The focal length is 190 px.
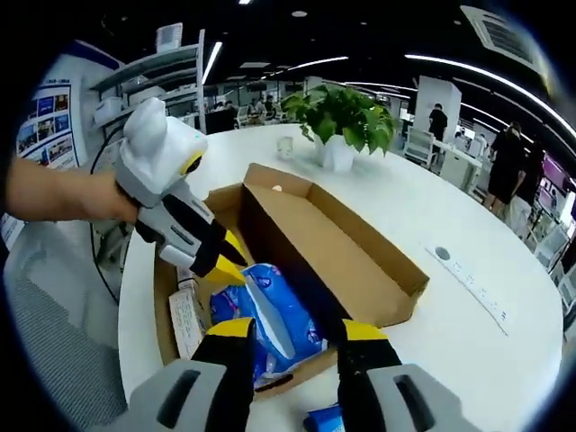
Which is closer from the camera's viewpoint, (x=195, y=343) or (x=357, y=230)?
(x=195, y=343)

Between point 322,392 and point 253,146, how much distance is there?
983 millimetres

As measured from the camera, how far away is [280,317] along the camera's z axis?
176 mm

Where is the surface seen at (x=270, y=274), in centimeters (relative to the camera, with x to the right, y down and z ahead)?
(-3.0, 4.8, 21.4)

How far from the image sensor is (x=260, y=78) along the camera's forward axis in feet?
14.62

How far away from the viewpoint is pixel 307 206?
362 millimetres

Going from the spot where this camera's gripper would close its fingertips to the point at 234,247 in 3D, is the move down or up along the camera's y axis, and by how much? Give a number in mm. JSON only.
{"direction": "up", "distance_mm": 38}

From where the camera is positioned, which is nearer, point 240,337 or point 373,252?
point 240,337

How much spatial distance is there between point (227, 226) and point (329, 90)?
43.0 centimetres

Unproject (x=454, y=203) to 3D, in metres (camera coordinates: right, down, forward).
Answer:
(0.574, -0.102, 0.508)

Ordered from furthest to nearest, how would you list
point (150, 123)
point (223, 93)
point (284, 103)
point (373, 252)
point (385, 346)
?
point (223, 93) > point (284, 103) > point (373, 252) > point (150, 123) > point (385, 346)

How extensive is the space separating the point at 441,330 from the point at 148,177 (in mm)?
382

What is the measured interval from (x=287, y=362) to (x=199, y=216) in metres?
0.17

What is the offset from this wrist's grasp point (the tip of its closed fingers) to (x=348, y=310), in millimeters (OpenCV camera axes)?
(31, 9, 14)

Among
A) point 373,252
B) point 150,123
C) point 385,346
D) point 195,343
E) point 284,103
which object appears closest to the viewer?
point 385,346

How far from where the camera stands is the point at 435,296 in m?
0.24

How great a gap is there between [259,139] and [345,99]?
0.68m

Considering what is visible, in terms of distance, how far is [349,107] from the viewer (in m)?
0.45

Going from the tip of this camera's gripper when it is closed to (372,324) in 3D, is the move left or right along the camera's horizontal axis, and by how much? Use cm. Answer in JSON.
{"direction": "right", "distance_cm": 5.2}

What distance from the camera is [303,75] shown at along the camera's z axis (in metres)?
4.57

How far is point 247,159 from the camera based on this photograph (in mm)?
699

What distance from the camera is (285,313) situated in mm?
180

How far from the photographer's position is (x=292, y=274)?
210 mm

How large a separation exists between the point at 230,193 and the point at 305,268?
0.20m

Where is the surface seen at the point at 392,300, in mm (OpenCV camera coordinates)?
(115, 81, 195)

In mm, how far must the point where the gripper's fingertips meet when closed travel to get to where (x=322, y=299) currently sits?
42

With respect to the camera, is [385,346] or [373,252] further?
[373,252]
